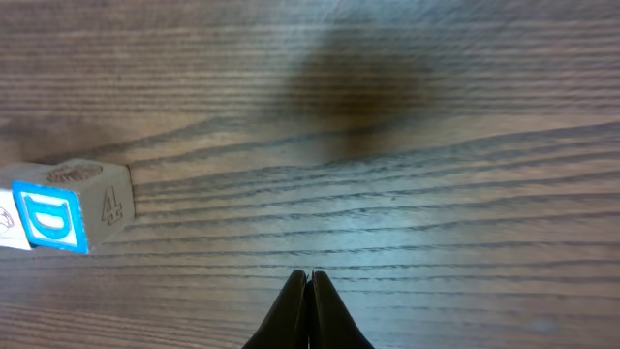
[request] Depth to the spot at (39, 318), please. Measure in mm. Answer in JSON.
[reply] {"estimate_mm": 203}
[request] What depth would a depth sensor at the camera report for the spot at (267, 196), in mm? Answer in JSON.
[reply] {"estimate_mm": 141}
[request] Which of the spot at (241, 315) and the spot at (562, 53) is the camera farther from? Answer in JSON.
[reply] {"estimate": "spot at (241, 315)"}
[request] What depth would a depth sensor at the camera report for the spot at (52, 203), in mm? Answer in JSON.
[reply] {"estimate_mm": 125}
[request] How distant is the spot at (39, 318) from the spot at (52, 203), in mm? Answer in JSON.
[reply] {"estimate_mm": 135}
